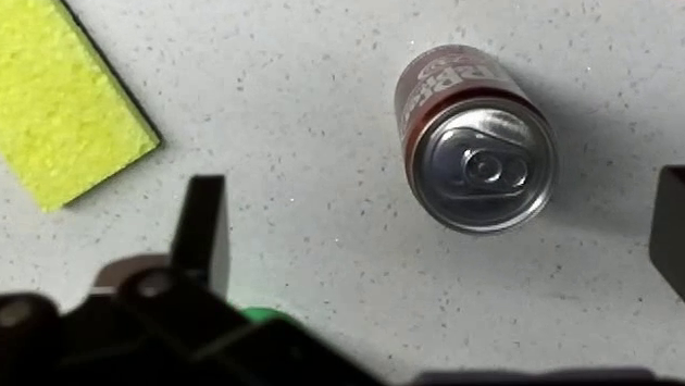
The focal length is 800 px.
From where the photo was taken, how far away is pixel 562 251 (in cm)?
42.6

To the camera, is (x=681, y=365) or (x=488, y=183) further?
(x=681, y=365)

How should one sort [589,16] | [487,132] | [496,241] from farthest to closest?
[496,241], [589,16], [487,132]

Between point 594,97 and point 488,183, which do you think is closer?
point 488,183

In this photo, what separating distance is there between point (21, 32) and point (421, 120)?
0.205 metres

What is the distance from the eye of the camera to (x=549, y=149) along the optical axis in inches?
11.71

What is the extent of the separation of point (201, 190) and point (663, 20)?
0.319 m

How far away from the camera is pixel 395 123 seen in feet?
1.329

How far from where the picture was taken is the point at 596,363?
1.464 feet

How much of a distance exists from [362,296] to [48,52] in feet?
0.674

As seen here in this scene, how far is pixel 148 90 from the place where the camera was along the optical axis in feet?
1.314

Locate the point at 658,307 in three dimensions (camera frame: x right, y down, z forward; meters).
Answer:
(0.164, 0.058, 0.435)

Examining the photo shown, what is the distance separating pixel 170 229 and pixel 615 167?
9.13 inches

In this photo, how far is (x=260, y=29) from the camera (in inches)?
15.35

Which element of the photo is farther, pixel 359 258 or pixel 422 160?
pixel 359 258

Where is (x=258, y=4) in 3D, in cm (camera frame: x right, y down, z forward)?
(-4.2, -9.3, 38.6)

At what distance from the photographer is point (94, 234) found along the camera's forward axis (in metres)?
0.426

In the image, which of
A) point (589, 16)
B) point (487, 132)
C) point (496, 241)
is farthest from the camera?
point (496, 241)

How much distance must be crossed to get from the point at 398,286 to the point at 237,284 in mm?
86

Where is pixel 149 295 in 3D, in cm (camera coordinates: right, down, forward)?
(-2.8, 1.4, 11.3)

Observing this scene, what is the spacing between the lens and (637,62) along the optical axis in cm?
40.0

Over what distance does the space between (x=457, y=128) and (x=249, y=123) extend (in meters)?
0.144

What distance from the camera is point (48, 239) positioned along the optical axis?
1.404ft
